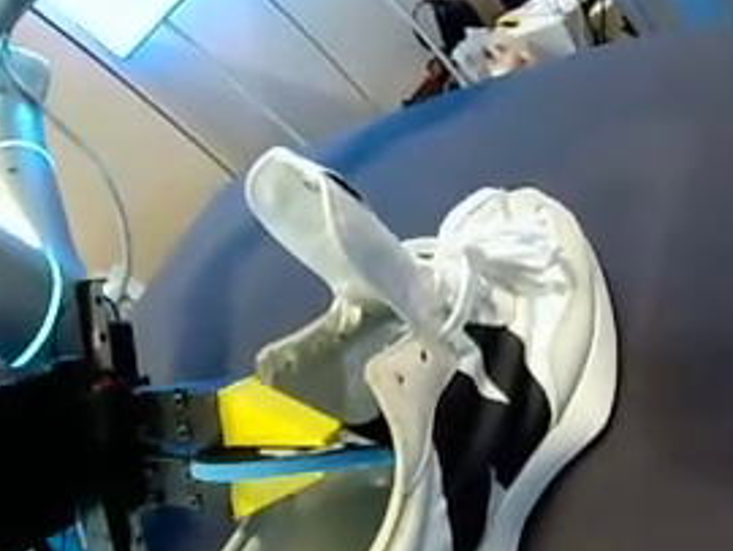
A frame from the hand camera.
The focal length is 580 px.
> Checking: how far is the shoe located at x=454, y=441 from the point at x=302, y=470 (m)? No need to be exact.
About 0.06 m apart.
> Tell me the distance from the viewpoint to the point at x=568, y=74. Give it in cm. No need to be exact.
Roughly 50 cm from the viewpoint.
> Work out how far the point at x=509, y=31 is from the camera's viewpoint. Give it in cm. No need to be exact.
About 228 cm.
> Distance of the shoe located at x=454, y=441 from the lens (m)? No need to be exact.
Roughly 0.20 m.
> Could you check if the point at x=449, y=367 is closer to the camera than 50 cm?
yes
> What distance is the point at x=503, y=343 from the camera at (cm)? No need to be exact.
The depth is 23 cm.
